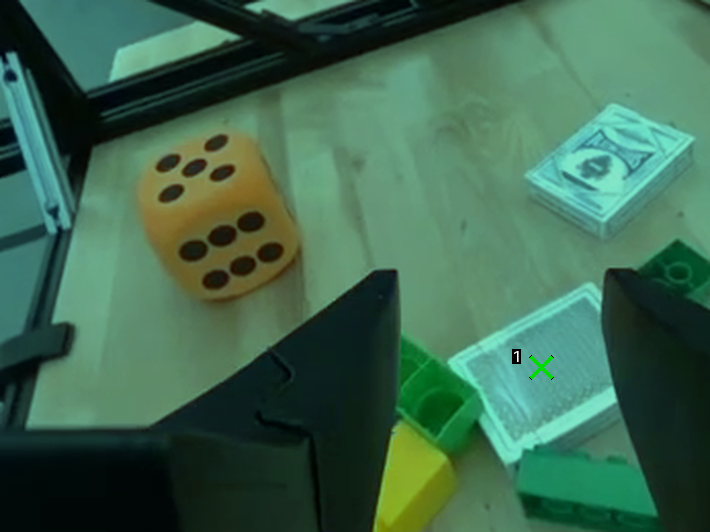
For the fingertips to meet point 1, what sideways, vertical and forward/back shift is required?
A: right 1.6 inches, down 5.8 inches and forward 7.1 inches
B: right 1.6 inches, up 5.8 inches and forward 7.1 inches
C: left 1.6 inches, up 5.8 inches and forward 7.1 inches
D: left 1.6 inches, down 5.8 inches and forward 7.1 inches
A: right 1.6 inches, down 5.8 inches and forward 7.1 inches
